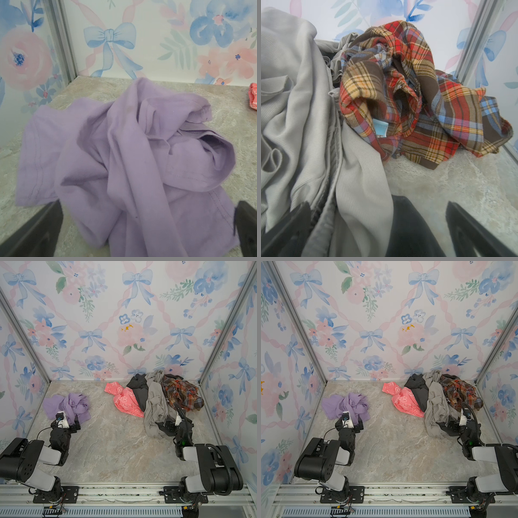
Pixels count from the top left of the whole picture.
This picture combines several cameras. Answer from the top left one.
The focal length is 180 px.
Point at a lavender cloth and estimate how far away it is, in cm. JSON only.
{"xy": [130, 155], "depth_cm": 18.0}
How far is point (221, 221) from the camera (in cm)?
19.7
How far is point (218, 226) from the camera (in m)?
0.193
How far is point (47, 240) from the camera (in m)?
0.081
